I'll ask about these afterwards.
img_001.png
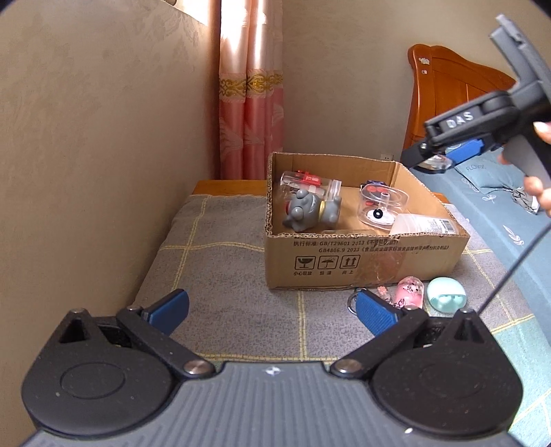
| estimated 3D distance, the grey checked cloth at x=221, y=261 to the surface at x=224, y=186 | 9 inches |
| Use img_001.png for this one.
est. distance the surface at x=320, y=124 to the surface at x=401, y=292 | 48 inches |
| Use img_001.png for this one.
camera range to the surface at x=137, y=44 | 9 inches |
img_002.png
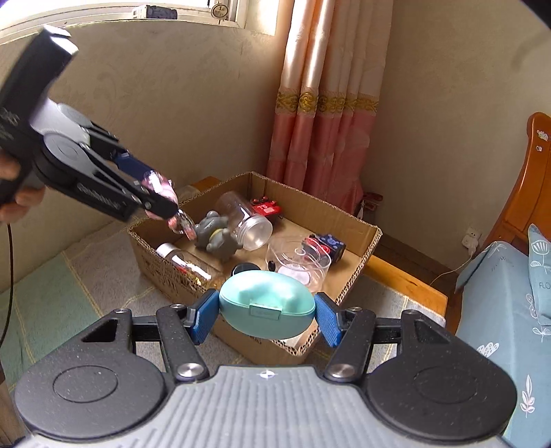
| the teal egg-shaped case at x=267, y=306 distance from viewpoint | 5 inches |
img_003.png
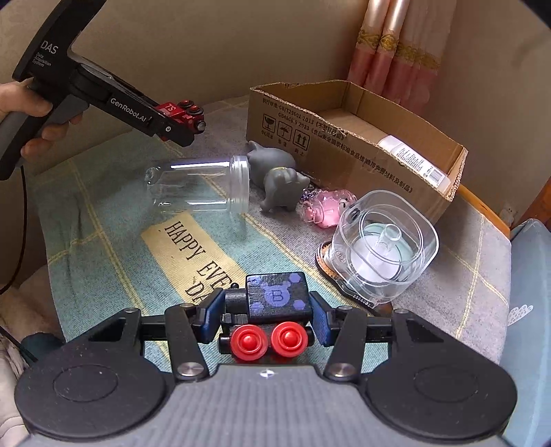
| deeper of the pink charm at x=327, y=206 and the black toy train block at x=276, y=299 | the pink charm |
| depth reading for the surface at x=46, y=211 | 8 inches |
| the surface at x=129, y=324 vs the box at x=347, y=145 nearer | the surface at x=129, y=324 |
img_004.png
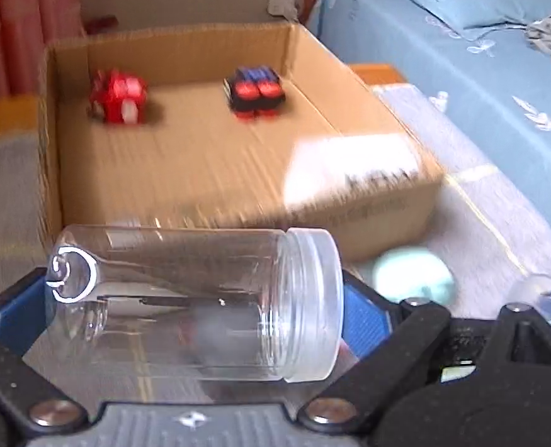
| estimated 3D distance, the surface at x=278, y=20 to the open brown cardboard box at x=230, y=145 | 48 inches |
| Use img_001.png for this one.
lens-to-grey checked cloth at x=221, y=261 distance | 12 inches |
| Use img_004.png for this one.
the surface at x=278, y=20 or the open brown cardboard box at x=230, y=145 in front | the open brown cardboard box at x=230, y=145 |
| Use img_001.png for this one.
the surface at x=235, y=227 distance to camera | 14 inches |
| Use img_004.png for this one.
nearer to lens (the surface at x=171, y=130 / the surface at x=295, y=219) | the surface at x=295, y=219 |
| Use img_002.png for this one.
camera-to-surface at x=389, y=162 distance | 44 inches |
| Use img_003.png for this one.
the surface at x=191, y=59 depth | 13 inches |
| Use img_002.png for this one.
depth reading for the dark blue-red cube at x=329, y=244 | 14 inches |
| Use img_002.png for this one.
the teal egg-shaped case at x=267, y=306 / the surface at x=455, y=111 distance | 49 inches |
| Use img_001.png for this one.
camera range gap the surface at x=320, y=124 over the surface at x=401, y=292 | 40 inches |
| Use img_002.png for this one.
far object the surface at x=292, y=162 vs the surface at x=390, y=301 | the surface at x=292, y=162 |
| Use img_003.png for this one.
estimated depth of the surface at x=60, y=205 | 9 inches |
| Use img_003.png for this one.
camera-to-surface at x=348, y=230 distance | 8 inches |
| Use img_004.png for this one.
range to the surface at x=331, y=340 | 5 inches |
